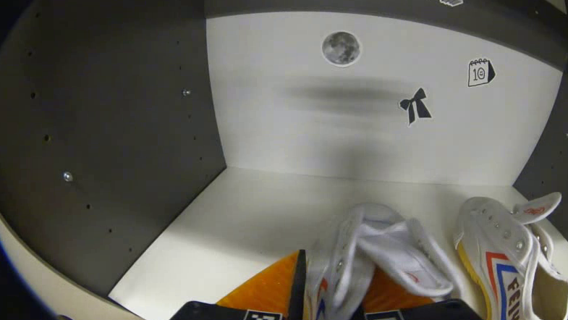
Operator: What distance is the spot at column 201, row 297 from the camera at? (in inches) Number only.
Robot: 6.0
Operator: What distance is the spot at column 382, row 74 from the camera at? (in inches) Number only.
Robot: 8.5
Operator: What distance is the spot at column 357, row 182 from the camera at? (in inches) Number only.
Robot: 12.0
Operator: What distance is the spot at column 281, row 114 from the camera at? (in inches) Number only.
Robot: 11.1
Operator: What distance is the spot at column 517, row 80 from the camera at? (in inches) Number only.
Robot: 6.1
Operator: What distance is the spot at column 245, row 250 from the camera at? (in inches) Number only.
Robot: 8.0
